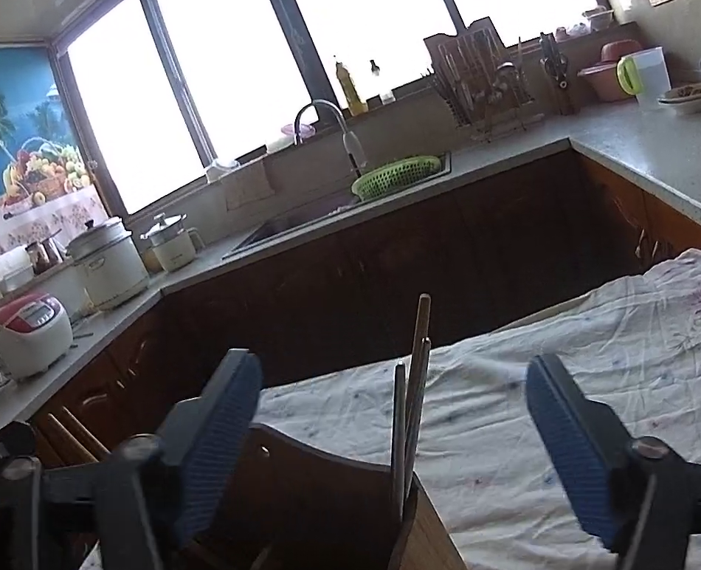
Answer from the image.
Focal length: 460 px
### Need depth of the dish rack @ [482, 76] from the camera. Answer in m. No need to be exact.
Somewhere near 1.30 metres.

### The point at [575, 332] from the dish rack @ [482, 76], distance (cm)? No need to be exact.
Approximately 115 centimetres.

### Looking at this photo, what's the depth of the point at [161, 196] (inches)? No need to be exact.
78 inches from the camera.

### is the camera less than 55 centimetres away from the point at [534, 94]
no

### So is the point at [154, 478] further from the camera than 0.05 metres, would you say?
yes

